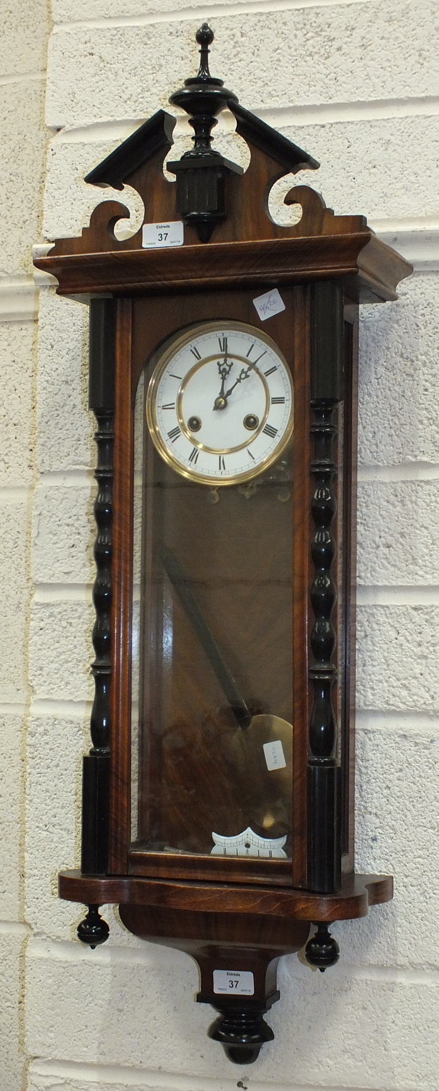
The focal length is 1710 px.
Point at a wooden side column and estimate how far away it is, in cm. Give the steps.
Location: (325, 595)
Endpoints: (325, 891), (330, 280)
Size in pixels = sqrt((330 - 325)**2 + (891 - 280)**2) = 611 px
Physical size ~ 53.5 cm
Distance = focal length * physical size / size in pixels = 1710 * 53.5 / 611 = 149.7 cm
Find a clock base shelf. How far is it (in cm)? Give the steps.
Location: (229, 897)
Endpoints: (59, 890), (390, 900)
Size in pixels = sqrt((390 - 59)**2 + (900 - 890)**2) = 331 px
Physical size ~ 29.3 cm
Distance = focal length * physical size / size in pixels = 1710 * 29.3 / 331 = 151.4 cm
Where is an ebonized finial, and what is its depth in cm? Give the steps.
Location: (202, 156)
Endpoints: (202, 241), (204, 23)
Size in pixels = sqrt((204 - 202)**2 + (241 - 23)**2) = 218 px
Physical size ~ 19.4 cm
Distance = focal length * physical size / size in pixels = 1710 * 19.4 / 218 = 152.2 cm
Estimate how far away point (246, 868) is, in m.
1.513
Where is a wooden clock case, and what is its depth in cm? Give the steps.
Location: (327, 546)
Endpoints: (204, 26), (235, 1057)
Size in pixels = sqrt((235 - 204)**2 + (1057 - 26)**2) = 1031 px
Physical size ~ 92.5 cm
Distance = focal length * physical size / size in pixels = 1710 * 92.5 / 1031 = 153.4 cm
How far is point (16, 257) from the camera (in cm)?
183.7
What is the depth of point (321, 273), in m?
1.493
